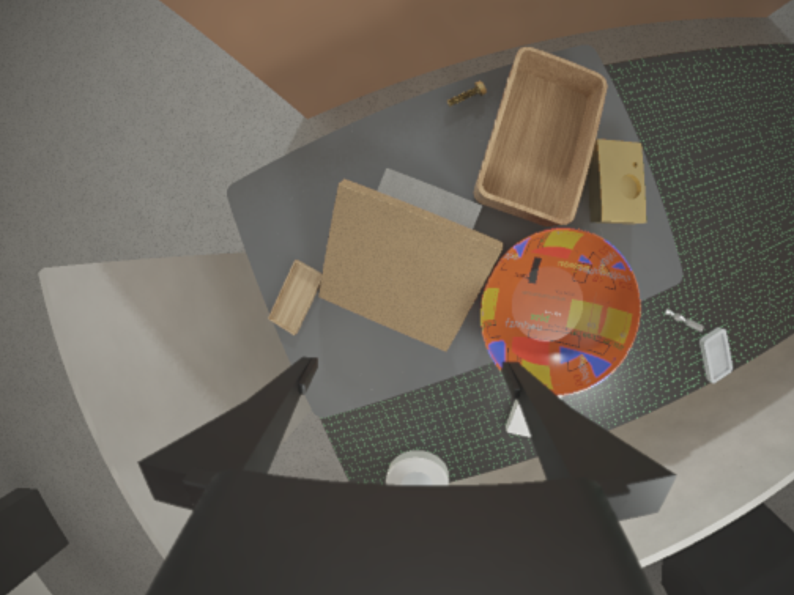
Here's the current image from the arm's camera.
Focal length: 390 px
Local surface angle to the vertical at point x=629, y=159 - 87 degrees
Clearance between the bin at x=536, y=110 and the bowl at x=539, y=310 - 0.006 m
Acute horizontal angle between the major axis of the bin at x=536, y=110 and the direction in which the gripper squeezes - 73 degrees
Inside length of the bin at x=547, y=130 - 0.188 m
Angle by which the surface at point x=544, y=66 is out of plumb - 0 degrees
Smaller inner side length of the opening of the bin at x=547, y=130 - 0.106 m
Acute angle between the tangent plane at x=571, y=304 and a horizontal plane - 0 degrees
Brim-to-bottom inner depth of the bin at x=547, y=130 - 0.063 m
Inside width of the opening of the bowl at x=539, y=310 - 0.186 m
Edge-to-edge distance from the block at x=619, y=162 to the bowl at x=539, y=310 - 0.034 m
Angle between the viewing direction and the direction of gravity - 11 degrees
